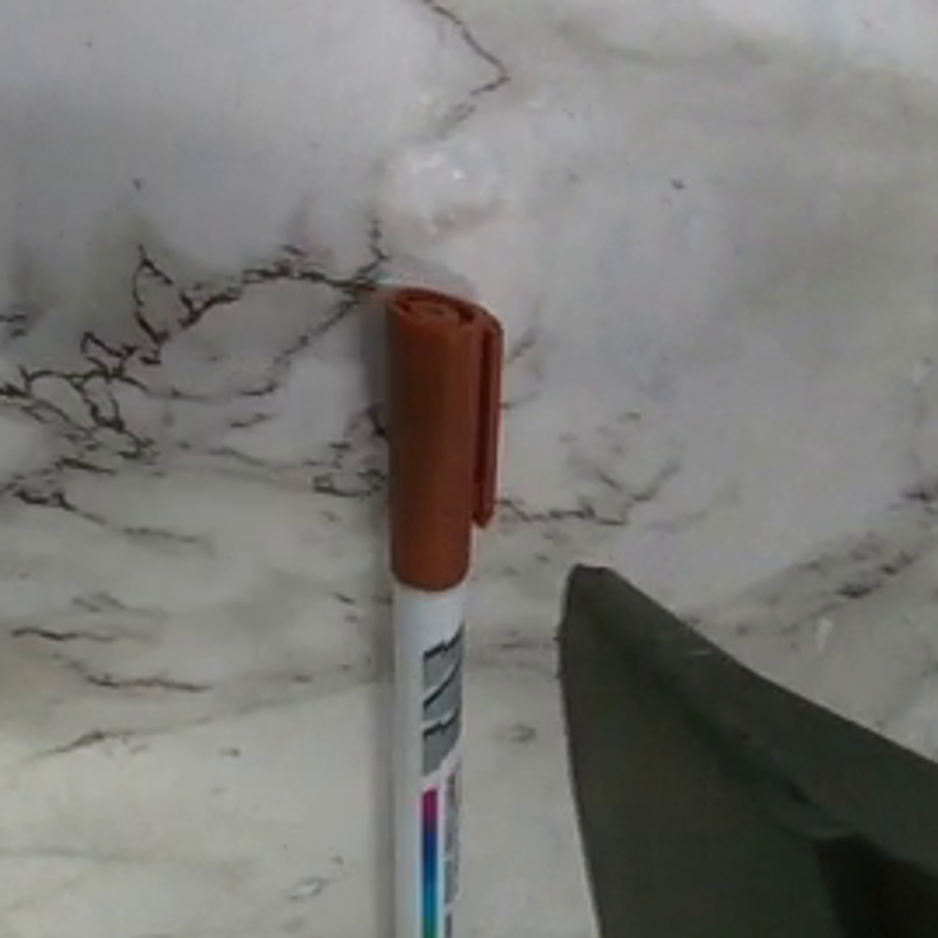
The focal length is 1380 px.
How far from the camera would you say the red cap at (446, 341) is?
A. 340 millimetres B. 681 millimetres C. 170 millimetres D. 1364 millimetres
C. 170 millimetres
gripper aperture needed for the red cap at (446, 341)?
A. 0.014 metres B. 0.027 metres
A. 0.014 metres
